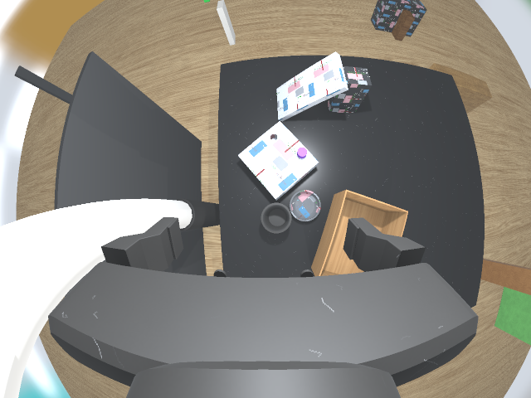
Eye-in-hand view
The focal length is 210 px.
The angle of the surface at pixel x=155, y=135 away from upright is 0°.
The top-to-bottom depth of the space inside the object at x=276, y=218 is 5.4 centimeters.
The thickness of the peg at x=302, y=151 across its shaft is 2.3 centimeters.
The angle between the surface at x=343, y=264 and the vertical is 90°.
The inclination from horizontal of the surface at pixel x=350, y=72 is 0°.
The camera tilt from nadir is 7°.
